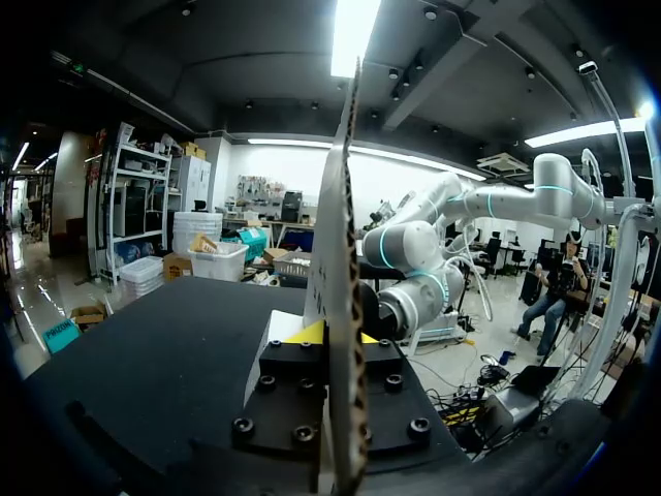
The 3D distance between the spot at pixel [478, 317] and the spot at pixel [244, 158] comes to 18 feet.
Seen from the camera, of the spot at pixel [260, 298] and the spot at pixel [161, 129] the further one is the spot at pixel [161, 129].
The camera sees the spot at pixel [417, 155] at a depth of 15 feet.
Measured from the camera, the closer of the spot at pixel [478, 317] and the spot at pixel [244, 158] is the spot at pixel [478, 317].
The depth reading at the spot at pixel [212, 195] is 14 feet.
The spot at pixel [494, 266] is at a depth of 14 feet.
